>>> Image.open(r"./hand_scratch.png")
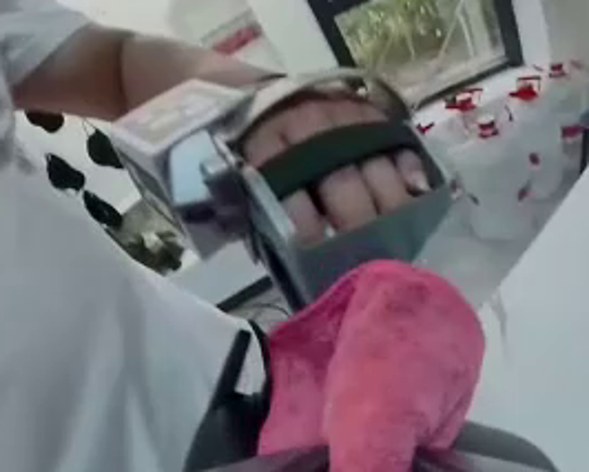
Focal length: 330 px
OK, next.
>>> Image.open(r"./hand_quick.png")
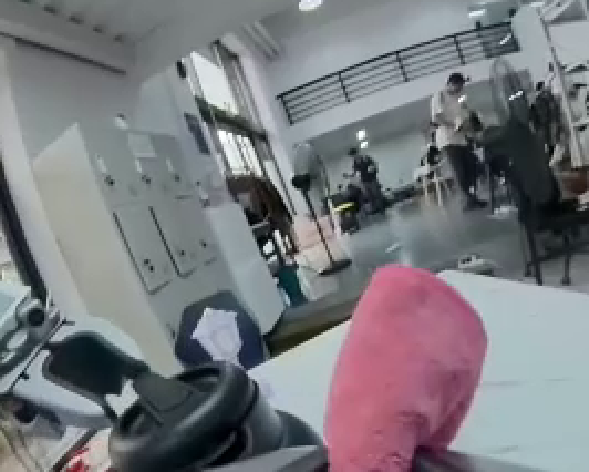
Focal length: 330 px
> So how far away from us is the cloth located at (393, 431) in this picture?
Maybe 8.0 cm.
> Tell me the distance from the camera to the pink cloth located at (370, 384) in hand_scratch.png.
It's roughly 9.1 cm from the lens.
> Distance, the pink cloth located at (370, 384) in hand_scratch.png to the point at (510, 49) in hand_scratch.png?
Around 215.0 cm, point to point.
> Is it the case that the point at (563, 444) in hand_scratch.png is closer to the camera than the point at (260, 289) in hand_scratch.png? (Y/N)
Y
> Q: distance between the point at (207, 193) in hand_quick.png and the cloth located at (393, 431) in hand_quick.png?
About 268.1 cm apart.
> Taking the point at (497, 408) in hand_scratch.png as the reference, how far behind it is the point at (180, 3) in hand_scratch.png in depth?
Just about 81.2 cm.
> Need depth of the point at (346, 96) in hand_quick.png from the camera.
Around 422.5 cm.
